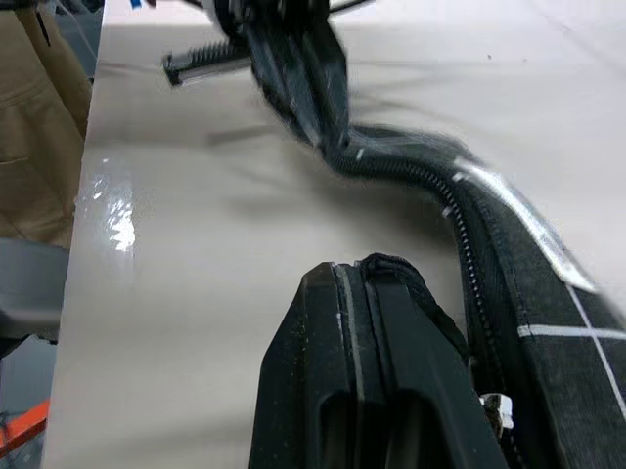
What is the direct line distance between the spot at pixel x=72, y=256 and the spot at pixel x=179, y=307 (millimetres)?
Somewhere around 64mm.

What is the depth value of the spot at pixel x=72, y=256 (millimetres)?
Estimated at 188mm.

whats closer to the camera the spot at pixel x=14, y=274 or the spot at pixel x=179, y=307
The closer one is the spot at pixel x=179, y=307.

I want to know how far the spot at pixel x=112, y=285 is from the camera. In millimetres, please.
About 180mm.

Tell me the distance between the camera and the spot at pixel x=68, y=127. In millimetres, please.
Its depth is about 558mm.

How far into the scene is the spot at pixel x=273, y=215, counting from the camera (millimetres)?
205mm or so.

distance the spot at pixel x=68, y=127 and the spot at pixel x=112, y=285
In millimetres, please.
approx 491mm

